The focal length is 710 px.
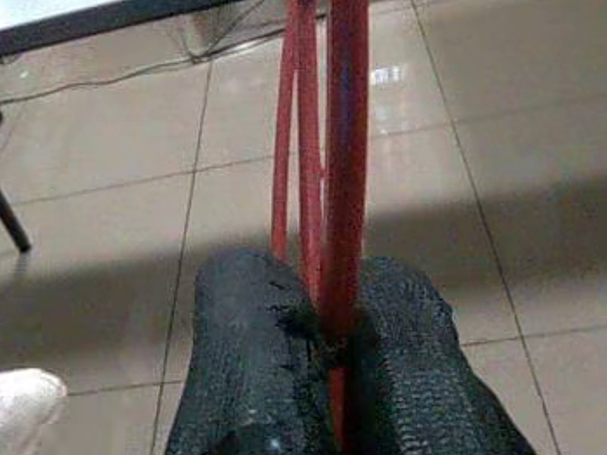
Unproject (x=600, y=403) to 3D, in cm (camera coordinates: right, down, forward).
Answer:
(37.5, 22.4, 91.8)

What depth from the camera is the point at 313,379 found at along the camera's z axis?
0.066m

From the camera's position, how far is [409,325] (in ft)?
0.247

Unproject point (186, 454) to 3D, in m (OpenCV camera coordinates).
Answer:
(-0.010, 0.020, 0.061)

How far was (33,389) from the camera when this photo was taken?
50.4 cm

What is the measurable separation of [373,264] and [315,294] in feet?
0.035

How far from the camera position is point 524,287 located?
107.7 centimetres

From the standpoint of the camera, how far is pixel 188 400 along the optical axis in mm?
67

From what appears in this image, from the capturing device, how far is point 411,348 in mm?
72

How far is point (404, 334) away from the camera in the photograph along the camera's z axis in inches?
2.89

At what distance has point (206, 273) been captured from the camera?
83 mm

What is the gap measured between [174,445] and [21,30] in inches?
17.42

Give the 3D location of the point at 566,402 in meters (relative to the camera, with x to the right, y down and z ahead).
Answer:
(0.336, 0.225, 0.930)

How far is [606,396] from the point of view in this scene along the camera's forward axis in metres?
0.923
